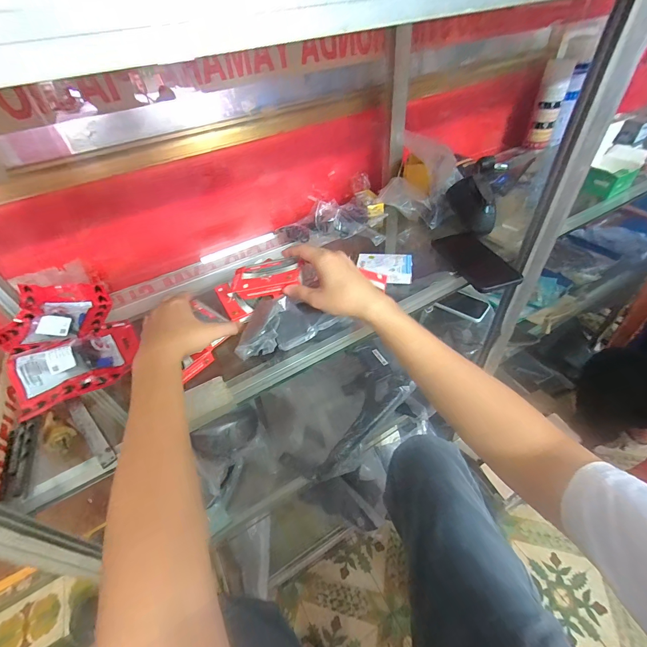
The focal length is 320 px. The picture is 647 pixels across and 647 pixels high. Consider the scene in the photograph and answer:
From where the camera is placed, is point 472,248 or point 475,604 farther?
point 472,248

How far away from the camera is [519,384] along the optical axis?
116.4cm

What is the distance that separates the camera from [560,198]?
1.498 feet

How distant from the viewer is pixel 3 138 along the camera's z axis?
0.470 meters

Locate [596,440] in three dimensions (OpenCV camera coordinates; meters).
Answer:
(0.959, 0.411, 1.120)

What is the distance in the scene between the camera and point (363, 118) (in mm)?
687

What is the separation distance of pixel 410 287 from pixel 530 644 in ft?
1.943

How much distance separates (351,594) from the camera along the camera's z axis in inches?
34.95

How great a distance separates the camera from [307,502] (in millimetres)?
1003

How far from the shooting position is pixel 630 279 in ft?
3.802

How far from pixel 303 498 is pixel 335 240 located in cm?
80.0

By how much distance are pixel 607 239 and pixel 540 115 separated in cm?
62.1

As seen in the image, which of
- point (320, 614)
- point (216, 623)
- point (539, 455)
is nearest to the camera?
point (216, 623)

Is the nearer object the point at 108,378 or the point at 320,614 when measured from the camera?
the point at 108,378

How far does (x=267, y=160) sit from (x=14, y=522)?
0.746 metres

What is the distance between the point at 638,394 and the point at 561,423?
0.307 metres

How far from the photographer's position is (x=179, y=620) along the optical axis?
222 mm

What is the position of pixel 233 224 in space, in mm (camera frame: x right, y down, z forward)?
(-238, -261, 843)

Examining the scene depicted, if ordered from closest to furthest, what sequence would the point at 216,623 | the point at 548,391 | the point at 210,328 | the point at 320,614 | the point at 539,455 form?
the point at 216,623 → the point at 539,455 → the point at 210,328 → the point at 320,614 → the point at 548,391

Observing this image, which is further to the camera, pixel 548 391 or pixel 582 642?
pixel 548 391

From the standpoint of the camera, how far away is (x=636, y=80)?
1227 mm

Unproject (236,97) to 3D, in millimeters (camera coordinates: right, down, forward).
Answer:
(-174, -455, 641)

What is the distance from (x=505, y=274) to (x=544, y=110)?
0.567 m
